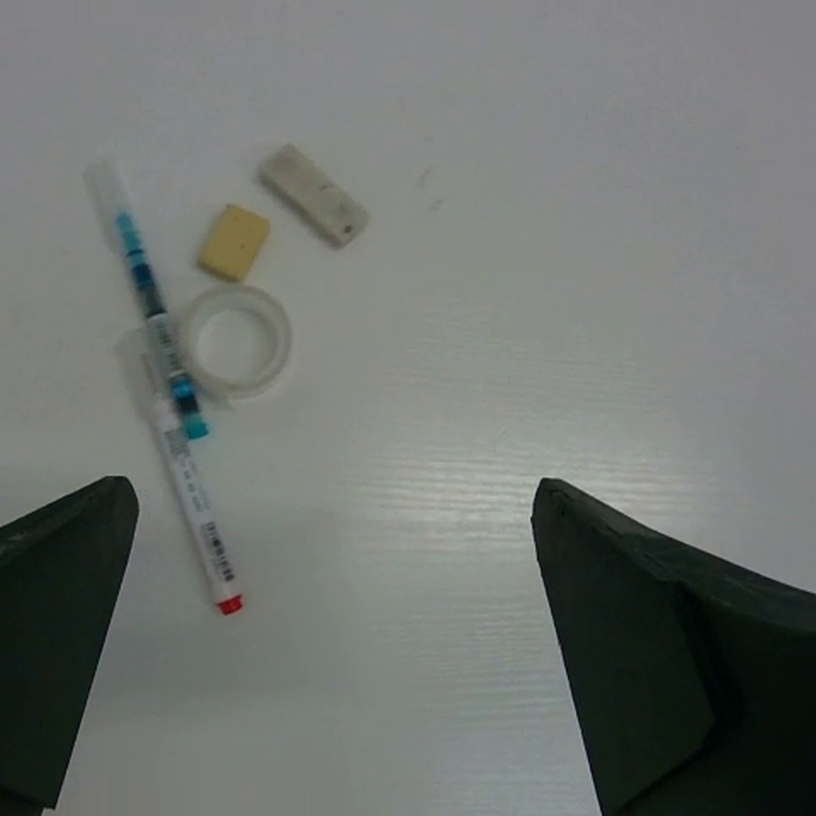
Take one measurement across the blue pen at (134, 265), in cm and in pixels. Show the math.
Physical span ≈ 14.3 cm
Opposite edges: (97, 161), (197, 438)
Apparent span = √((197 − 97)² + (438 − 161)²) = 294 px
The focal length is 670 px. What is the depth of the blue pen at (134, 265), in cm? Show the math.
Depth = focal length × physical span ÷ apparent span = 670 × 14.3 ÷ 294 = 32.6 cm
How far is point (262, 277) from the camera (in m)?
0.32
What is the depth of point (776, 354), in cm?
34.3
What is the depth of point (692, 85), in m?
0.36
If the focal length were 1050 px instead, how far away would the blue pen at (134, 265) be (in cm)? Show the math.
Depth = focal length × physical span ÷ apparent span = 1050 × 14.3 ÷ 294 = 51.1 cm
